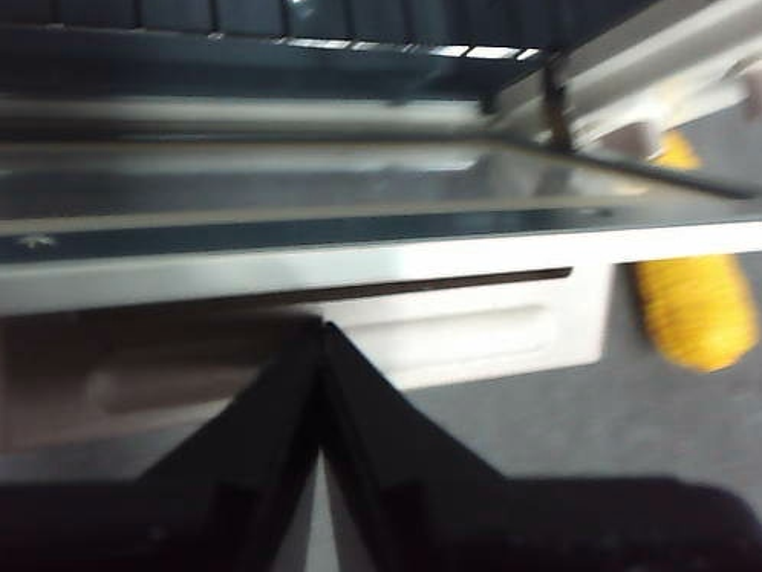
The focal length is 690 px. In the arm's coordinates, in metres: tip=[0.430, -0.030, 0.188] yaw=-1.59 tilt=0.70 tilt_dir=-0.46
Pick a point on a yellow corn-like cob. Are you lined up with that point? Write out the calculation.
Yellow corn-like cob: pixel (698, 305)
Going straight down, the gripper lands at: (174, 386)
Error right in the image ≈ 0.250 m
Error up in the image ≈ 0.039 m
Image right, in the arm's axes = (cos(yaw), sin(yaw)) = (cos(-1.59), sin(-1.59)) = (-0.019, -1.000)
Image up, in the arm's axes = (-sin(yaw), cos(yaw)) = (1.000, -0.019)
Move = error right · image right + error up · image up = 0.250 · (-0.019, -1.000) + 0.039 · (1.000, -0.019) = (0.034, -0.251) m
New position = tip + move = (0.430, -0.030) + (0.034, -0.251) = (0.464, -0.281) m
Distance to move = √(0.034² + (-0.251)²) = 0.253 m
Lined up (within 0.02 m)? 0.253 ≥ 0.02, so no
